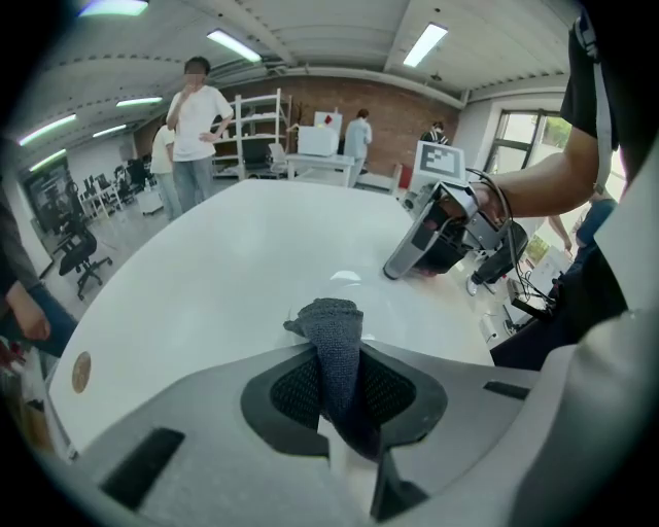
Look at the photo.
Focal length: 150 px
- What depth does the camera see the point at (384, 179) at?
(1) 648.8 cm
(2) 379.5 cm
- 2
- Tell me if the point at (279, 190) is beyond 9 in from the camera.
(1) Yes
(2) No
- 1
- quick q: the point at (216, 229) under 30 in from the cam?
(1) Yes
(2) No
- 1
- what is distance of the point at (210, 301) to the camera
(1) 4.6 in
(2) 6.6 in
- 2
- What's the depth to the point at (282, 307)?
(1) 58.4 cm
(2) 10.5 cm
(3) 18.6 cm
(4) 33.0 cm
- 3
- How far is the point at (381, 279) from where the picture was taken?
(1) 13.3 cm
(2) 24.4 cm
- 2
